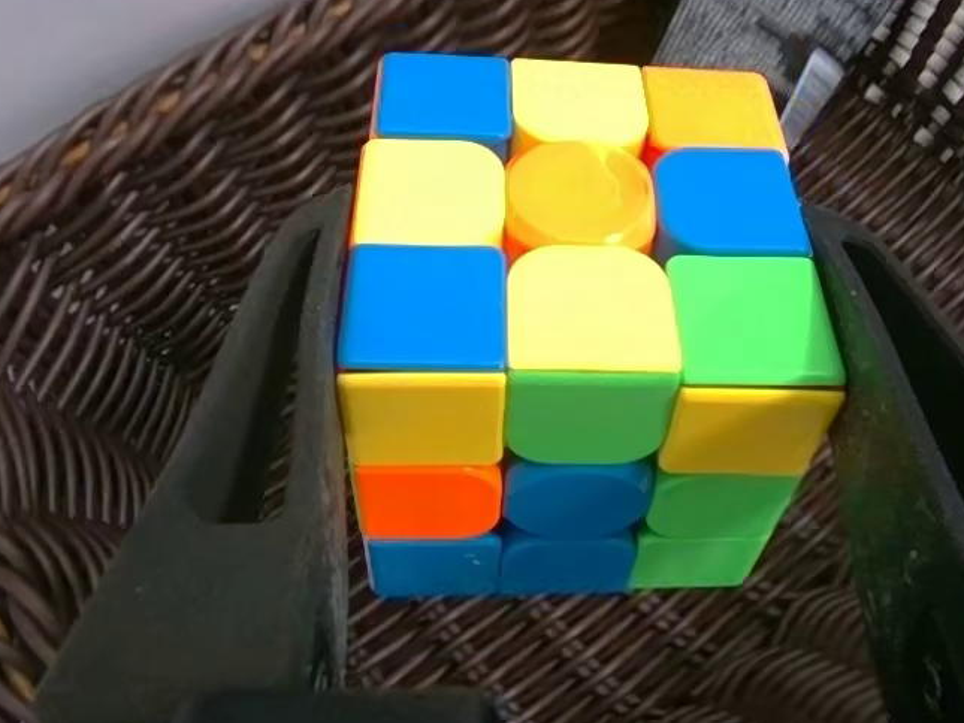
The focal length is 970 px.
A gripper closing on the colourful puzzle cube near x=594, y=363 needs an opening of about 59mm.
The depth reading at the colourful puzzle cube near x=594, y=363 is 111mm.
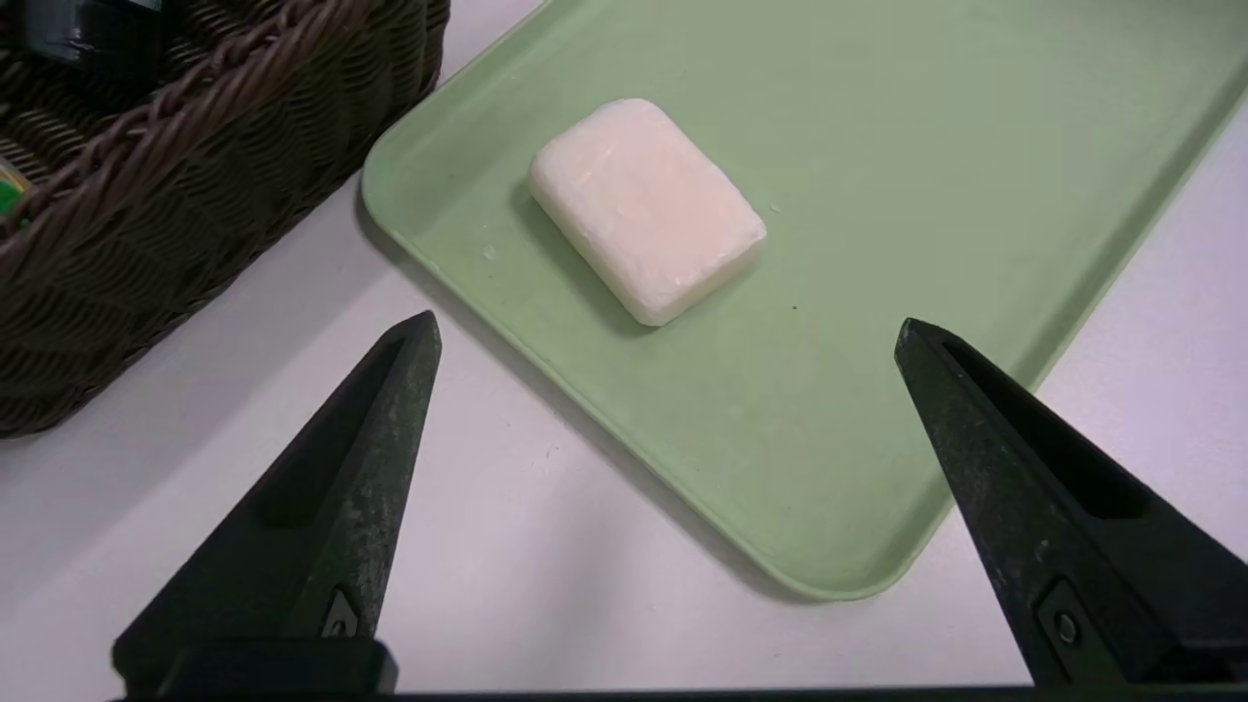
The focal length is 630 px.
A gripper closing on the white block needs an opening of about 85mm.
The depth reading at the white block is 238mm.
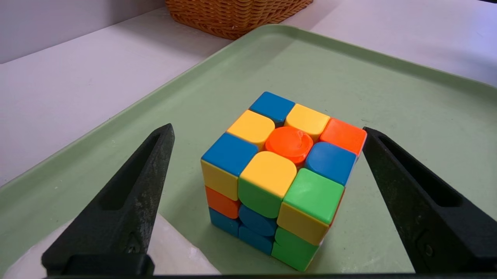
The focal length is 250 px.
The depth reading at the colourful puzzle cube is 86mm.
